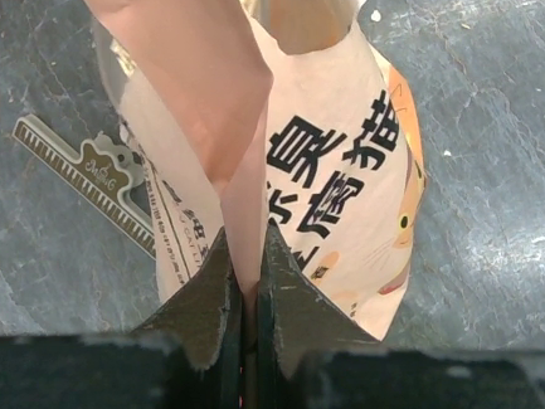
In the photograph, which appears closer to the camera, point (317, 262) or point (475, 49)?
point (317, 262)

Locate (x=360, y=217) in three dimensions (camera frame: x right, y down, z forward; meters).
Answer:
(0.034, 0.005, 0.215)

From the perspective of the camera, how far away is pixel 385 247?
0.797 ft

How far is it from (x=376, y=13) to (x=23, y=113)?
257 millimetres

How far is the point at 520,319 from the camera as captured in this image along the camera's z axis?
353 mm

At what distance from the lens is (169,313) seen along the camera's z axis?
0.088m

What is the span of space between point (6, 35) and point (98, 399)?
0.414 meters

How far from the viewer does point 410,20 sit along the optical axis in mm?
340

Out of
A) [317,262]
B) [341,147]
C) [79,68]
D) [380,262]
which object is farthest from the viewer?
[79,68]

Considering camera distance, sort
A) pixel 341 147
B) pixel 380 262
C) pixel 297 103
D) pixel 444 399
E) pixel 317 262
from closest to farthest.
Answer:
1. pixel 444 399
2. pixel 297 103
3. pixel 341 147
4. pixel 317 262
5. pixel 380 262

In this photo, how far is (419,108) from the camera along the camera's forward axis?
0.345 metres

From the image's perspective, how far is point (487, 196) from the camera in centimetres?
34.6

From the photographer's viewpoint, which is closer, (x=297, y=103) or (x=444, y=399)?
(x=444, y=399)

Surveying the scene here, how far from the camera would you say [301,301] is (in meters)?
0.094

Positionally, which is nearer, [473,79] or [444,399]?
[444,399]

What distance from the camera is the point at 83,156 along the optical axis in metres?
0.369

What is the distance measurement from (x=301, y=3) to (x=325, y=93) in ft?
0.095

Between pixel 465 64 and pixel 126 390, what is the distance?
1.136 feet

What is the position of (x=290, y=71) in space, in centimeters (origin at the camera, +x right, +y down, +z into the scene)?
(0.5, -4.0, 15.9)

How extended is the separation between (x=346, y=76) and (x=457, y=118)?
193mm

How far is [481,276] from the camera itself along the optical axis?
0.353 m

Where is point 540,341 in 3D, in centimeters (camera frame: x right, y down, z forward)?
(17.0, 8.7, 35.3)

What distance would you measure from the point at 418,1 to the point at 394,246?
175 mm
